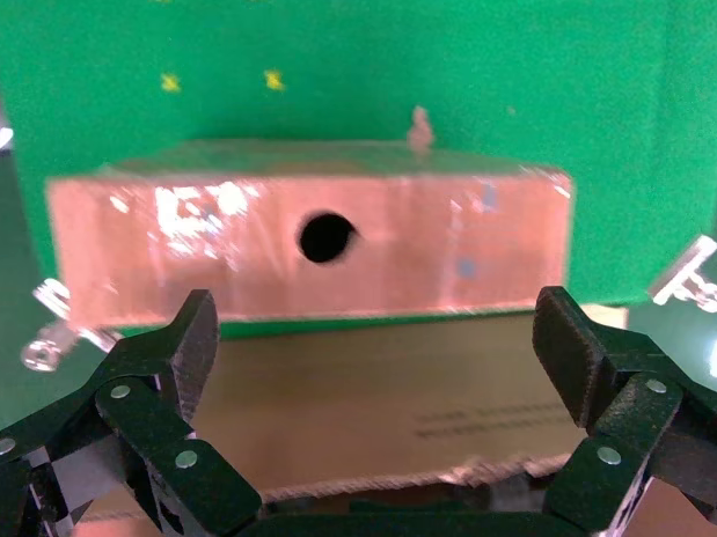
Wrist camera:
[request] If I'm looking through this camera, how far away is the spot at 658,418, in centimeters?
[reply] 9.3 cm.
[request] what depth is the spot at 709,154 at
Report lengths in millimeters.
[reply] 405 mm.
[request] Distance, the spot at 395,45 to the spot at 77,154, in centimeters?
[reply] 25.0 cm.
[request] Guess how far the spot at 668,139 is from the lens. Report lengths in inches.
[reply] 15.7 in.
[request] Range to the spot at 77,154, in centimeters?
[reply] 37.4 cm.
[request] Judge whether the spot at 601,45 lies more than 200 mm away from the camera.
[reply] Yes.
